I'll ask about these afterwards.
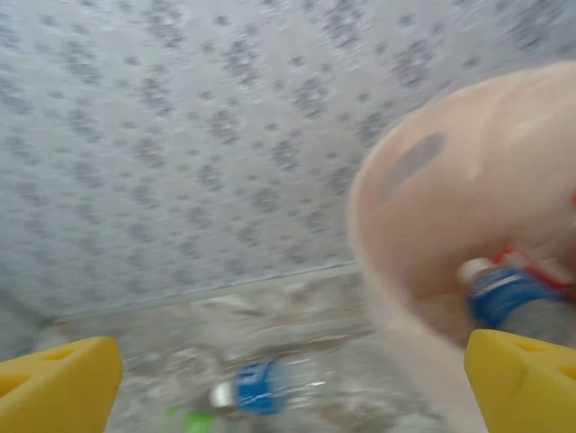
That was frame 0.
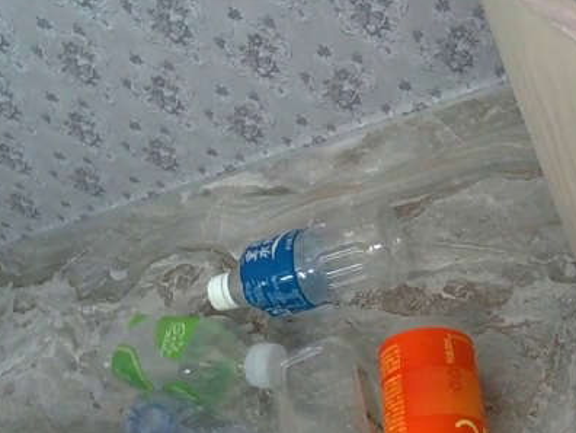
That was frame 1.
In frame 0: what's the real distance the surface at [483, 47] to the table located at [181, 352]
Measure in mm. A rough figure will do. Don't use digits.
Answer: six hundred six millimetres
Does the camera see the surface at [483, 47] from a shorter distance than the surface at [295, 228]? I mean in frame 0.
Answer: yep
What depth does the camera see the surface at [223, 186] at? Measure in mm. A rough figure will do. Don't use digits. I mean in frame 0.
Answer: five hundred eleven millimetres
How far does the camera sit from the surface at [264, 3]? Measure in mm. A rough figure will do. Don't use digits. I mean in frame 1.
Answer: five hundred twenty-three millimetres
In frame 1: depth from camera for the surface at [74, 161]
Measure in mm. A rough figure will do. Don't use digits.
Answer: seven hundred three millimetres
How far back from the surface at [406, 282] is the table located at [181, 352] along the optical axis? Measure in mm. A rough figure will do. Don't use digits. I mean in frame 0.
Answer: two hundred thirty-five millimetres
